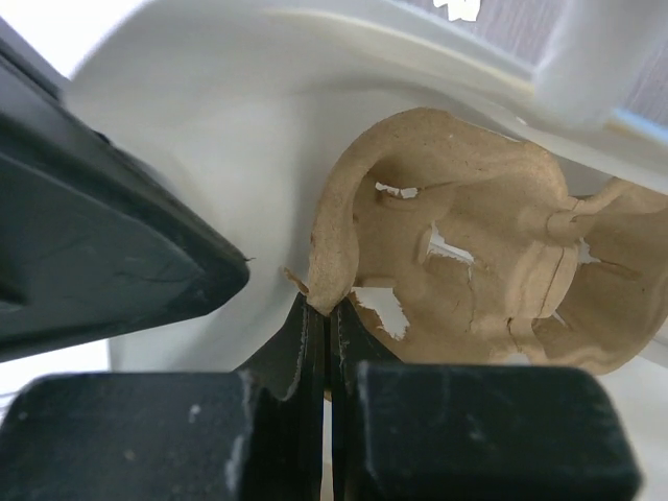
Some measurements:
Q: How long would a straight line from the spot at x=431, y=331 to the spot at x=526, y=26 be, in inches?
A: 11.2 inches.
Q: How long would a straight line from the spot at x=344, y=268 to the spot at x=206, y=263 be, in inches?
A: 2.3 inches.
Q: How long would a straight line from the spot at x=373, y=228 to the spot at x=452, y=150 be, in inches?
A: 1.8 inches.
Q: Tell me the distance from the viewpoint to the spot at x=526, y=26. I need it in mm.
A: 324 millimetres.
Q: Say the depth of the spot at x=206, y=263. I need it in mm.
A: 72 millimetres.
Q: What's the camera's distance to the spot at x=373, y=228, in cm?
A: 16.1 centimetres.
